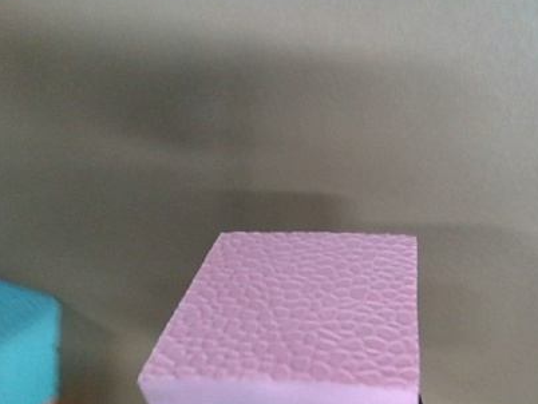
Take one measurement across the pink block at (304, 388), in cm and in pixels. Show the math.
Actual size ≈ 5.6 cm
Edges: (141, 388), (418, 388)
Size in the image = 418 - 141 = 277 px
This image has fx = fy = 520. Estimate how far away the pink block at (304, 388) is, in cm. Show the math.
Depth = focal length * actual size / size in the image = 520 * 5.6 / 277 = 10.5 cm
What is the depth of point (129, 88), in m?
0.210
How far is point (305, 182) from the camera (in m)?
0.213
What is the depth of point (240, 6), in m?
0.193
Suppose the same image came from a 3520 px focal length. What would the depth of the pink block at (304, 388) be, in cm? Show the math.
Depth = focal length * actual size / size in the image = 3520 * 5.6 / 277 = 71.2 cm
